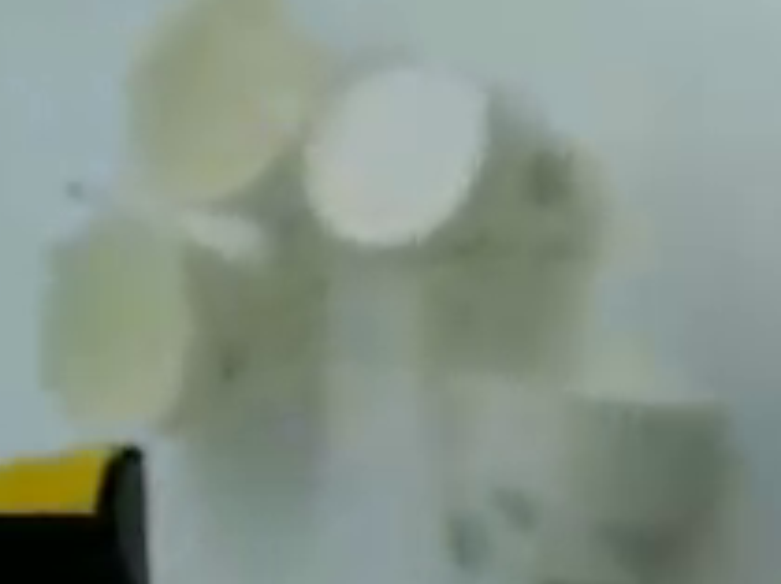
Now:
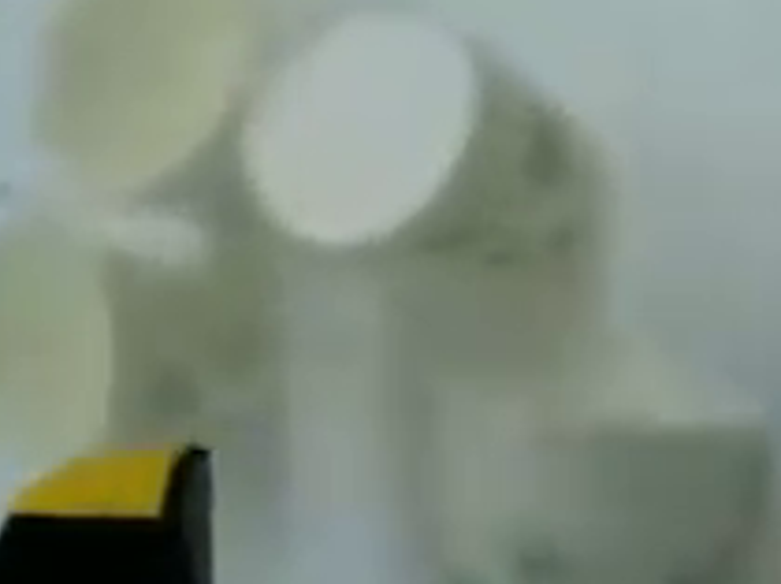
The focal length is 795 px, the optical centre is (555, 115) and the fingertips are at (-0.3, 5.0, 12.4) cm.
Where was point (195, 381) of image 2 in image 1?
[252, 356]
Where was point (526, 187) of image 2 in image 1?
[527, 208]
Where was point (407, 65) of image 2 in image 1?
[434, 109]
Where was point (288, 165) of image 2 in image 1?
[337, 182]
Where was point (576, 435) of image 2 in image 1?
[556, 411]
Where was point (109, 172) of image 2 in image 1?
[188, 182]
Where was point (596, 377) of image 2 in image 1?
[579, 363]
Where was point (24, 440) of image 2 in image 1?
[104, 408]
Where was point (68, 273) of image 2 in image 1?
[154, 262]
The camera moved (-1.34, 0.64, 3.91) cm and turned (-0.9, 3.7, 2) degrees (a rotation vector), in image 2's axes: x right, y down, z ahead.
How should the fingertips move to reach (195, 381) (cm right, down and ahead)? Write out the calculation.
Match in image 1: (252, 356)
Lens distortion: too large to triangulate
Depth ≈ 17.1 cm
Right of the camera ≈ -8.8 cm
Down from the camera ≈ 6.5 cm
Offset = (right, down, depth) − fingertips = (-8.8, 6.5, 17.1) − (-0.3, 5.0, 12.4) = (-8.5, 1.5, 4.7) cm
Between the fingers? no
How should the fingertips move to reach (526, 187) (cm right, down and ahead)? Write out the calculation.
Match in image 1: (527, 208)
Lens distortion: small
With the camera's turn undone = (527, 208) rotated by (0.9, -3.7, -2) degrees = (479, 198)
Shift in x = 479 − 526 = -47 px
Pixels from centre = 479 − 555 = -76 px
Depth = (focal length × move right − pixels from centre × move ahead) ÷ shift = (795 × (-1.34) − (-76) × 3.91) ÷ (-47) = (-1065.3 − (-297.16)) ÷ (-47) = -768.14 ÷ (-47) = 16.3 cm
Right of the camera = (x − centre x) × depth ÷ focal length = (526 − 555) × 16.3 ÷ 795 = -0.6 cm
Down from the camera = (y − centre y) × depth ÷ focal length = (187 − 115) × 16.3 ÷ 795 = 1.5 cm
Offset = (right, down, depth) − fingertips = (-0.6, 1.5, 16.3) − (-0.3, 5.0, 12.4) = (-0.3, -3.5, 3.9) cm
Between the fingers? no
